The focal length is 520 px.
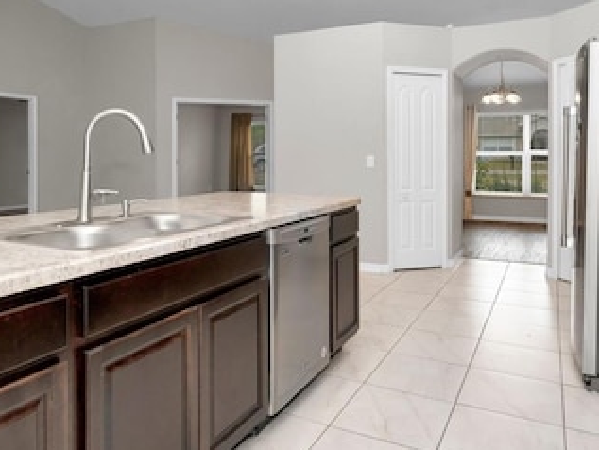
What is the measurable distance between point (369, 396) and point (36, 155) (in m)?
6.11

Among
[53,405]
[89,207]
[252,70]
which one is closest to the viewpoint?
[53,405]

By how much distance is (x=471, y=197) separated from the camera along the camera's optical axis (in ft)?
33.3

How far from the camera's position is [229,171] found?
1075 centimetres

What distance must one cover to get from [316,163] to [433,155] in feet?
4.08

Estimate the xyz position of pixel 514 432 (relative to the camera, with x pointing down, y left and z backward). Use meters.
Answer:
(0.88, -0.91, -2.29)

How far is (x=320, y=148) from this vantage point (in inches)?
217

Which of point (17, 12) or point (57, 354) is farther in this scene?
point (17, 12)

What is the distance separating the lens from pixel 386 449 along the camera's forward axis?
214 centimetres

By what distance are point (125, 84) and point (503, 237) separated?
5997 mm

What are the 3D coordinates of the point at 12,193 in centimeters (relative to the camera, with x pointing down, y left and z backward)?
(-51, 459, -804)

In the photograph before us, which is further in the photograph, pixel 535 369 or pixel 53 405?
pixel 535 369

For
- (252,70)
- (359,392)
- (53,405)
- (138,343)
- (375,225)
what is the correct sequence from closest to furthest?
(53,405)
(138,343)
(359,392)
(375,225)
(252,70)

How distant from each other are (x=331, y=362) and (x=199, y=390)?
1.37 meters

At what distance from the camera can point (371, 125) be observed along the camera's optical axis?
17.2 feet

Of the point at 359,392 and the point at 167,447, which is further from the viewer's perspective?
the point at 359,392

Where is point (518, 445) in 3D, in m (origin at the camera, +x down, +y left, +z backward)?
(0.89, -0.88, -2.18)

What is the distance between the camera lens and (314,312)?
2.52 meters

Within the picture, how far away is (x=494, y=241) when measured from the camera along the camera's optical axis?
7520 mm

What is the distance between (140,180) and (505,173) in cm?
683

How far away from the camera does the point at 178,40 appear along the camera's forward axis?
7005 millimetres

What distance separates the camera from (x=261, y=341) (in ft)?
6.84

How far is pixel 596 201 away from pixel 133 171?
6.03 m
